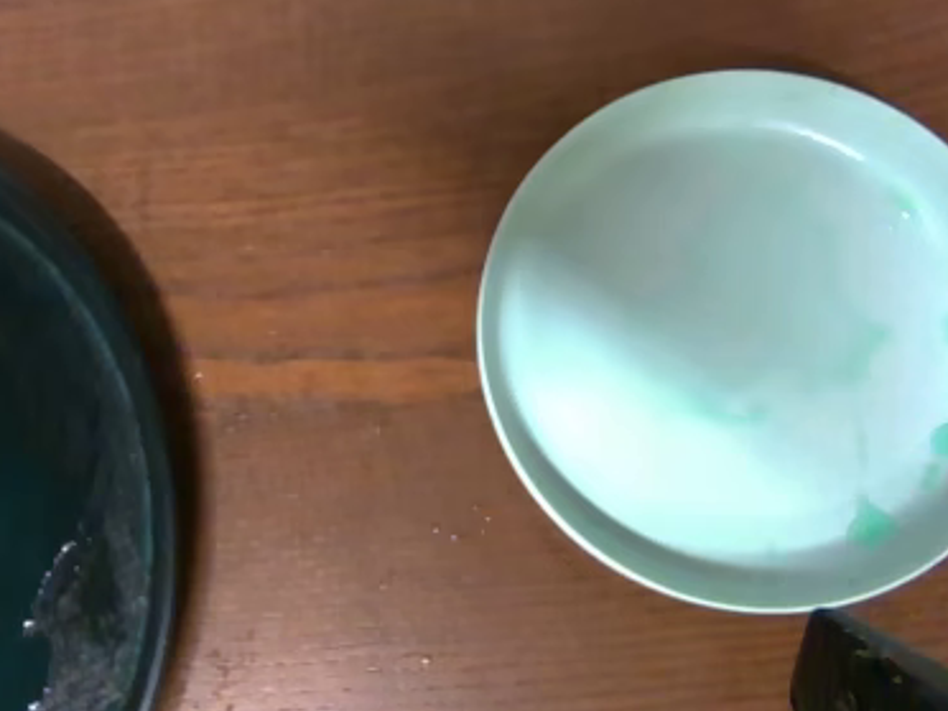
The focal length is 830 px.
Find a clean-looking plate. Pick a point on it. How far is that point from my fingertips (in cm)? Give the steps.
Where the fingertips would meet: pixel (370, 682), depth ≈ 9.5 cm
Clean-looking plate: pixel (763, 345), depth ≈ 29.9 cm
Ahead = object depth − fingertip depth = 29.9 − 9.5 = 20.4 cm
Right of the fingertips ≈ 14.2 cm
Down from the fingertips ≈ -4.7 cm
Distance = √(ahead² + right² + down²) = √(20.4² + 14.2² + (-4.7)²) = 25.3 cm
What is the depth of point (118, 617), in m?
0.303
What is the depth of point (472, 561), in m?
0.301
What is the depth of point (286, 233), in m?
0.329
